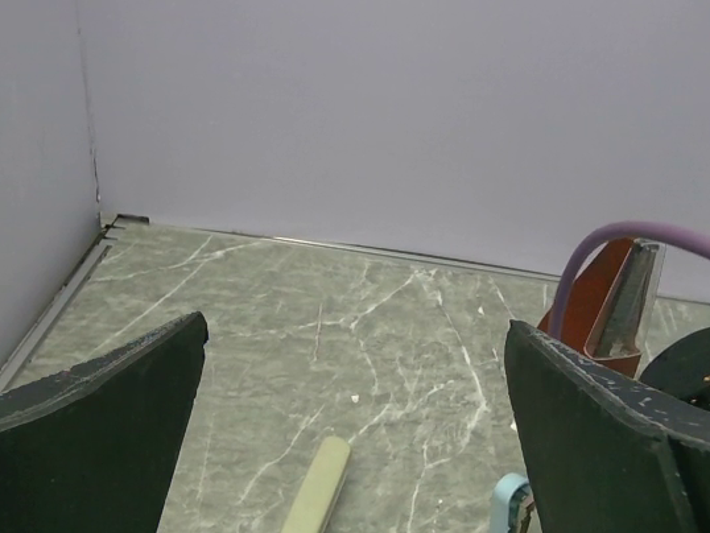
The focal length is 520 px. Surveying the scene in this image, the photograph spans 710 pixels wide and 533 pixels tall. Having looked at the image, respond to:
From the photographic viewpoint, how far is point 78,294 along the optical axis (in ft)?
1.985

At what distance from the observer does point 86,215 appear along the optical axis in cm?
70.9

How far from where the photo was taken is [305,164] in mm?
725

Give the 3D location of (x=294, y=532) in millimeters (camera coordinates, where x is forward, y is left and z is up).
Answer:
(382, 44, -197)

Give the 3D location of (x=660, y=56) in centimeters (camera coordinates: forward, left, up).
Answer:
(63.5, -38.8, 26.7)

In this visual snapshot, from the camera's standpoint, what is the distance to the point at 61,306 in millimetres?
590

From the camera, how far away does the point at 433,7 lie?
0.611 metres

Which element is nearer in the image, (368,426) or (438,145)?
(368,426)

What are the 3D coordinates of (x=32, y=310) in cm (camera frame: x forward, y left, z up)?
(59.4, 36.5, -5.0)

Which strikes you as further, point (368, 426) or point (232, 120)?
point (232, 120)

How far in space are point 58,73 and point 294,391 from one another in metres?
0.443

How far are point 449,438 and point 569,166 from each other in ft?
1.411

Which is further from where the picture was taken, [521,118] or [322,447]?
[521,118]

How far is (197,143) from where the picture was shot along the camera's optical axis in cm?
70.6

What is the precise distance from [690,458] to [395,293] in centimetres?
65.0

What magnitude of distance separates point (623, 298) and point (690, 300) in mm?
409

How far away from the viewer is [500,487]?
365mm

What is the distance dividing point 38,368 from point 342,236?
0.428 m

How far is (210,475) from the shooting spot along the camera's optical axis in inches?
17.76

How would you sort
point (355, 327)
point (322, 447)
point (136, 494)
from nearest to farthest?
1. point (136, 494)
2. point (322, 447)
3. point (355, 327)

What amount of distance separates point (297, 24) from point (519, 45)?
275 millimetres

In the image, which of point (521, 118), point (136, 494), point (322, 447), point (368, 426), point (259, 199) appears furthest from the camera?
point (259, 199)

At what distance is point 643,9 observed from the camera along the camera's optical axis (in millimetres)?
606
